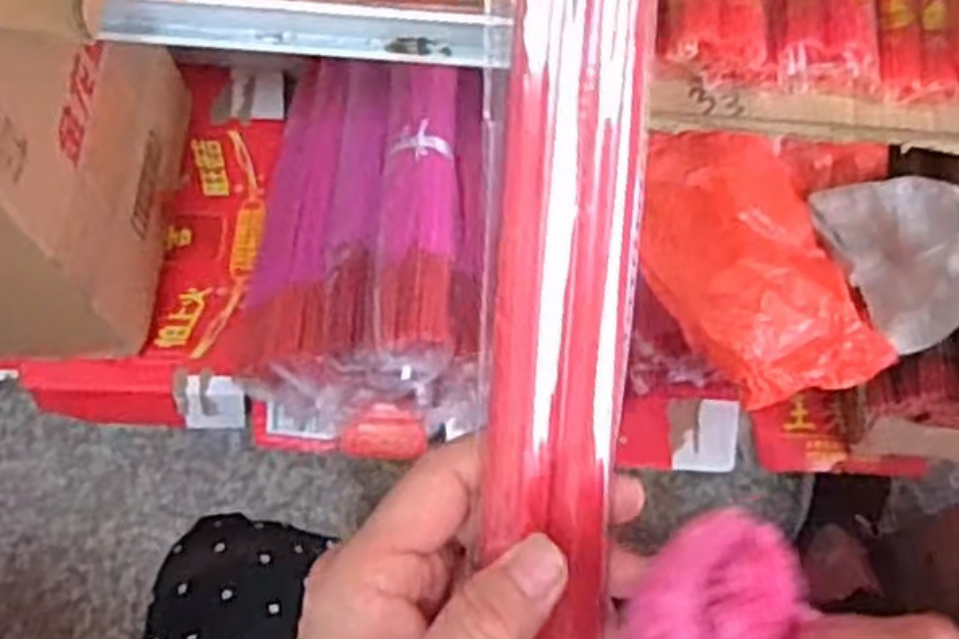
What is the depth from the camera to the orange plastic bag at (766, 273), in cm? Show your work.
Edge pixels: (664, 135), (807, 394)
Real size across the line of sight ~ 26.6 cm
Apparent size = sqrt((807 - 664)**2 + (394 - 135)**2) = 296 px
Focal length ~ 1010 px
Depth = focal length * real size / apparent size = 1010 * 26.6 / 296 = 90.8 cm
